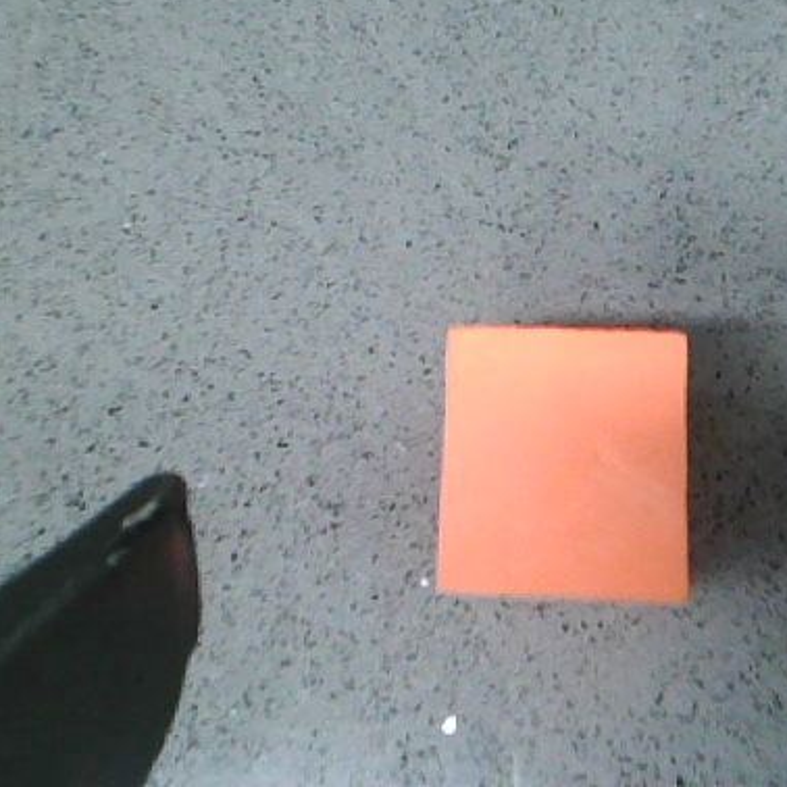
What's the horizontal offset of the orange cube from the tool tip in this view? 0.6 centimetres right
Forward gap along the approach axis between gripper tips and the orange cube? About 11.6 centimetres
